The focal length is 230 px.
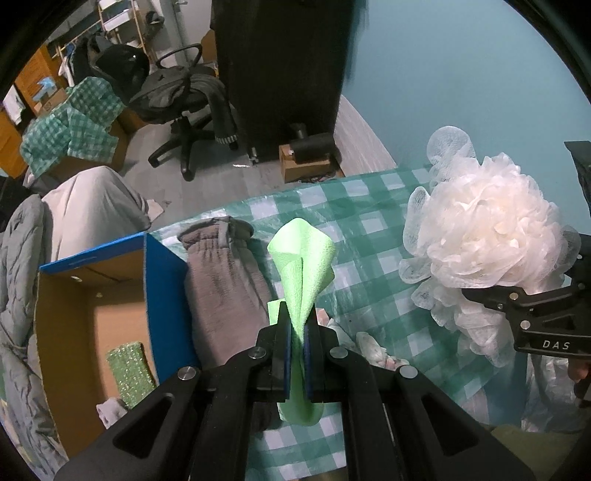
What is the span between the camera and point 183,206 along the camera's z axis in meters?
1.122

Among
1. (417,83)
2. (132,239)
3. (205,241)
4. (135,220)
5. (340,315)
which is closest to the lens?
(132,239)

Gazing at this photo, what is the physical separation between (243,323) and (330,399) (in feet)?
0.580

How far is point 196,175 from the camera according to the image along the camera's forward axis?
3.910ft

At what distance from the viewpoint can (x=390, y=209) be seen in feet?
1.017

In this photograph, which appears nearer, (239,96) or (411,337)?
(411,337)

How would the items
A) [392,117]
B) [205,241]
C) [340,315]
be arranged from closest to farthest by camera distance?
[205,241]
[340,315]
[392,117]

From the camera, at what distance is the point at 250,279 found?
0.234m

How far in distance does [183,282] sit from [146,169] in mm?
1435

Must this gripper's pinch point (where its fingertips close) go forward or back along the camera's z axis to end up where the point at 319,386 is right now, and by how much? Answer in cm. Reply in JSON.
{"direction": "back", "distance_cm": 6.9}

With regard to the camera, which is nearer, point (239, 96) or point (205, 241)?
point (205, 241)

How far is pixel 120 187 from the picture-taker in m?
0.866

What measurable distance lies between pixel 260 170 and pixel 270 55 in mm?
661

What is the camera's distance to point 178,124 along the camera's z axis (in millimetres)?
1076

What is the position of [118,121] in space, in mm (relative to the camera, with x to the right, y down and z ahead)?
(-1422, -1035, 1203)

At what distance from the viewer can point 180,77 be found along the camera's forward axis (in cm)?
61.7

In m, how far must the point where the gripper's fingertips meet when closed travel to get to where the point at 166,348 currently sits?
0.124

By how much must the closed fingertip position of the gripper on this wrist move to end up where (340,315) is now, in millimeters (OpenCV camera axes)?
(55, 44, 128)

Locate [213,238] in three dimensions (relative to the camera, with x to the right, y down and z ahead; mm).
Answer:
(-86, -12, 232)

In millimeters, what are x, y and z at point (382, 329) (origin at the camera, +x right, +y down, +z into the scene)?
(109, 99, 252)

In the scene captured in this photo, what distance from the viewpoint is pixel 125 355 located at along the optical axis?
21.7 centimetres

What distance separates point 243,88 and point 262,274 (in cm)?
83.5

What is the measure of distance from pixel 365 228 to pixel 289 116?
883mm

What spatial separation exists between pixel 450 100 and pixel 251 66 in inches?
27.15

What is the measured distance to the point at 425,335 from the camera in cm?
24.7

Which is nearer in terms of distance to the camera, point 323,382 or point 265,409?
point 323,382

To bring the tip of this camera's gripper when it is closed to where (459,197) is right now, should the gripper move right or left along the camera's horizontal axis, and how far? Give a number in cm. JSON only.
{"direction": "right", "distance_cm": 10.6}
